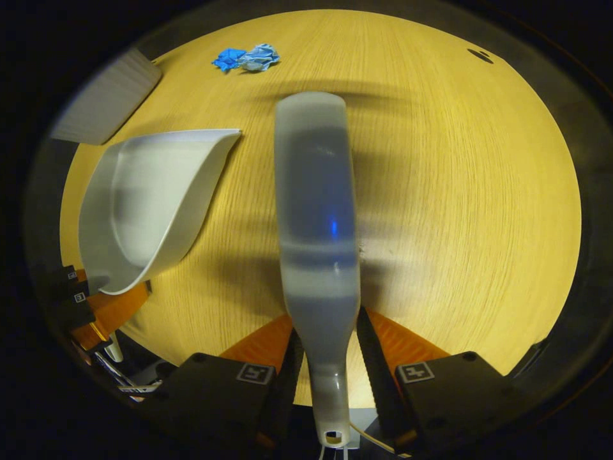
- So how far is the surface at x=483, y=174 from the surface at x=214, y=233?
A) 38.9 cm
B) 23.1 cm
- B)
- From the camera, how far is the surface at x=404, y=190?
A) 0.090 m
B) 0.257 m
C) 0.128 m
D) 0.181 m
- C)
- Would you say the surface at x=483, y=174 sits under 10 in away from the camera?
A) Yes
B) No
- A)
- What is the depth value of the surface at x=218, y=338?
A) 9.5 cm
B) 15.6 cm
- B)
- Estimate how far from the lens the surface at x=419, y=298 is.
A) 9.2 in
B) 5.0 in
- B)
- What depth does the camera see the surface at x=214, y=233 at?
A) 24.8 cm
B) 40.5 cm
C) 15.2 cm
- C)
